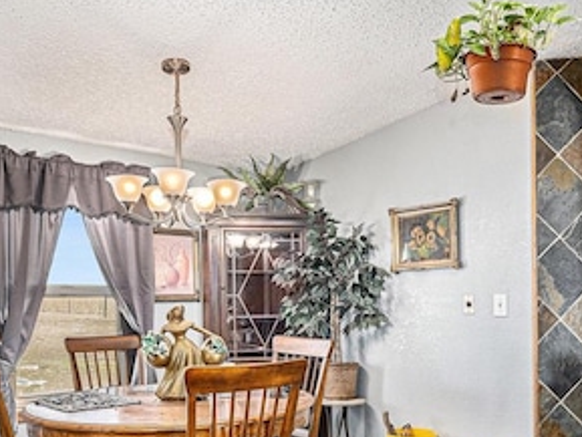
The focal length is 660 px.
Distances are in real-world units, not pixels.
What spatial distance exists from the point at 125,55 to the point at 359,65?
1138mm

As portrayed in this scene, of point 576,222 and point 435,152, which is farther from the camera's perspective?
point 435,152

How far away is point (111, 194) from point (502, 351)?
2.54 meters

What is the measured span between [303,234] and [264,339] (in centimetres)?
75

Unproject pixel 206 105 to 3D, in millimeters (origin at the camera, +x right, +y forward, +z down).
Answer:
(-458, 3817, -618)

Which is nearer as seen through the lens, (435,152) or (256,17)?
(256,17)

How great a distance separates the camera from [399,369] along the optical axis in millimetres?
4043

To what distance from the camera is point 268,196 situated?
14.3 ft

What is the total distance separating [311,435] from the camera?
9.78 ft

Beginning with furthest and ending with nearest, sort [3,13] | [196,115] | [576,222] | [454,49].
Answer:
[196,115]
[576,222]
[3,13]
[454,49]

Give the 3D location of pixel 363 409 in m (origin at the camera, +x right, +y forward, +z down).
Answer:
(0.49, 4.27, 1.28)

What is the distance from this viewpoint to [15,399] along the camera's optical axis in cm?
377

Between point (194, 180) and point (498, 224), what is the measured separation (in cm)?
224

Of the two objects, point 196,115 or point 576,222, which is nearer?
point 576,222

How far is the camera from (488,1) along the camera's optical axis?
2.24 metres

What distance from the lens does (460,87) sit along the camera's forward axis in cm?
357

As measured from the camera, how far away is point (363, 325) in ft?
13.6

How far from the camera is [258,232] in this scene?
174 inches

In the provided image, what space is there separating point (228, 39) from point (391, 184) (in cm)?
160

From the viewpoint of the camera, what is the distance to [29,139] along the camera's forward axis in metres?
4.03

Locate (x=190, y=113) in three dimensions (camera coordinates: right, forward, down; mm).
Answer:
(-560, 3908, -586)

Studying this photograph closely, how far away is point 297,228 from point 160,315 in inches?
43.2

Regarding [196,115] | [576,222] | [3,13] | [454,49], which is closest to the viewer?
[454,49]
